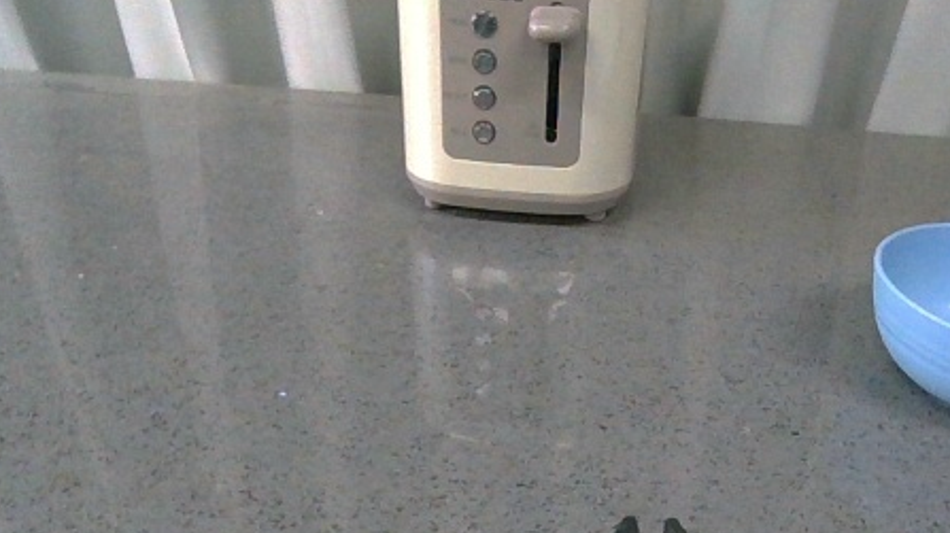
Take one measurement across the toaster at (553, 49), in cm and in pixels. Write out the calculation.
True size ≈ 14.1 cm
Edges: (399, 37), (641, 56)
Apparent size = √((641 - 399)² + (56 - 37)²) = 243 px
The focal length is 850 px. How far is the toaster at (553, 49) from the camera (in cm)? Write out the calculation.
Distance = focal length · true size / apparent size = 850 · 14.1 / 243 = 49.3 cm
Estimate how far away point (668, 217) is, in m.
0.575
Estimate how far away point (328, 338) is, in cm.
42.2
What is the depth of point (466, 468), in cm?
34.0
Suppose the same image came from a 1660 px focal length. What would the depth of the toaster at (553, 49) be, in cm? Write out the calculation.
Distance = focal length · true size / apparent size = 1660 · 14.1 / 243 = 96.3 cm
